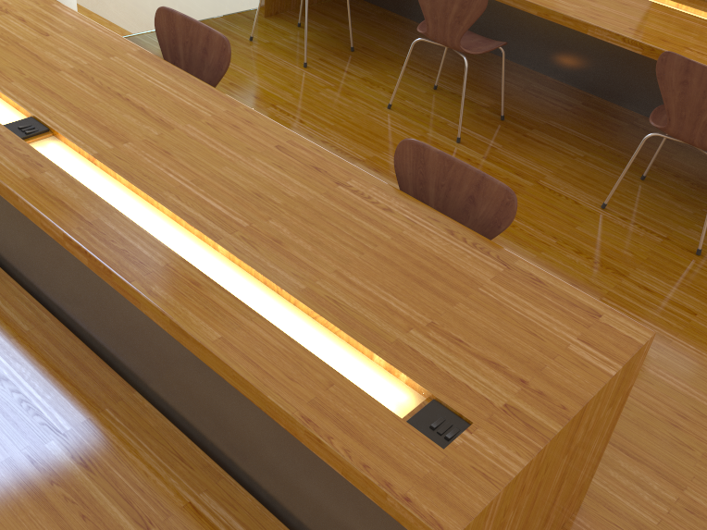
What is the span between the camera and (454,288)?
184 cm

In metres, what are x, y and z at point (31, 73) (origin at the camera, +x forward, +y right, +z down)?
(2.46, -0.98, -0.58)

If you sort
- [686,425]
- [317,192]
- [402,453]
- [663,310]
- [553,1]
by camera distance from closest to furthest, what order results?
[402,453], [317,192], [686,425], [663,310], [553,1]

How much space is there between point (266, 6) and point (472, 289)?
3.24 m

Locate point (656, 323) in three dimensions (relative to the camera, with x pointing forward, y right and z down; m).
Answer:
(2.80, 1.03, 0.20)

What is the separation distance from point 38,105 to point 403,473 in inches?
60.9

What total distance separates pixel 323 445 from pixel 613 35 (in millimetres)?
2479

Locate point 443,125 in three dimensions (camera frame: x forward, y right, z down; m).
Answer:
(3.80, 0.42, -0.65)

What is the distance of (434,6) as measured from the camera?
3.49 metres

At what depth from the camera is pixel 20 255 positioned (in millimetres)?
2118

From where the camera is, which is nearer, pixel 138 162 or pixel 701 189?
pixel 138 162

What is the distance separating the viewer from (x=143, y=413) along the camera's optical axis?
1861 mm

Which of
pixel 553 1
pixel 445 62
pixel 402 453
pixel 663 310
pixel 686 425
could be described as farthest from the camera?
pixel 445 62

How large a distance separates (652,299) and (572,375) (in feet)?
4.57

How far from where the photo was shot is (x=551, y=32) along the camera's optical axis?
4.28 meters

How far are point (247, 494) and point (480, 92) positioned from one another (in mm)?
2905

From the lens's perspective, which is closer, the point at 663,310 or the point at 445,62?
the point at 663,310

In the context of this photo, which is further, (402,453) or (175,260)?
(175,260)

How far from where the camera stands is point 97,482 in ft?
5.59

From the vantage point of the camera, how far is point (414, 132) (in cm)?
371

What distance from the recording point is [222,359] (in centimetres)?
159

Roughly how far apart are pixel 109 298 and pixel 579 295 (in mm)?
1066

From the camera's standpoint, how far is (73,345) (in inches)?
79.0
